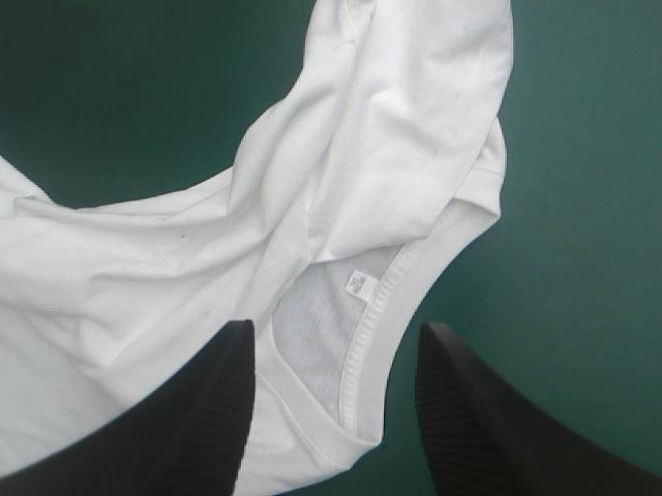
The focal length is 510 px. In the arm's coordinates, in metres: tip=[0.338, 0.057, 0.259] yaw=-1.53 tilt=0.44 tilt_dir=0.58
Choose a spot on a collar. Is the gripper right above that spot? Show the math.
Collar: at (383, 310)
Spot straight below the gripper: (402, 284)
Offset right in the picture ≈ -0.011 m
Offset up in the picture ≈ -0.016 m
Picture right, in the arm's axes = (cos(yaw), sin(yaw)) = (cos(-1.53), sin(-1.53)) = (0.041, -0.999)
Picture up, in the arm's axes = (-sin(yaw), cos(yaw)) = (0.999, 0.041)
Move = offset right × picture right + offset up × picture up = -0.011 × (0.041, -0.999) + (-0.016) × (0.999, 0.041) = (-0.016, 0.010) m
Target = tip + move = (0.338, 0.057) + (-0.016, 0.010) = (0.322, 0.067) m
Distance to move = √((-0.016)² + 0.010²) = 0.019 m
Lined up (within 0.02 m)? 0.019 < 0.02, so yes
